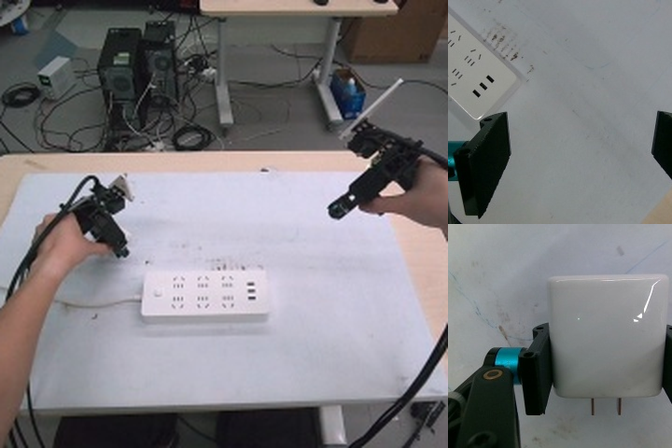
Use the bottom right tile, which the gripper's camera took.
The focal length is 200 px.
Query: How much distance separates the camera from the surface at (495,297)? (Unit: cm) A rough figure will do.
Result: Close to 13 centimetres.
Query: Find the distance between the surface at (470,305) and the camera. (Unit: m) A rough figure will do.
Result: The surface at (470,305) sits about 0.13 metres away.
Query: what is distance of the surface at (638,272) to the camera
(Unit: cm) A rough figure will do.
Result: 11 centimetres or so.
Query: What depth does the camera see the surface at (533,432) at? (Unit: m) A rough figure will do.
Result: About 0.14 metres.
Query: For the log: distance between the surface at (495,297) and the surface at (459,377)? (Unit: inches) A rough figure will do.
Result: Looks like 2 inches.
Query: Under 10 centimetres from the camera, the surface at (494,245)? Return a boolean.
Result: False
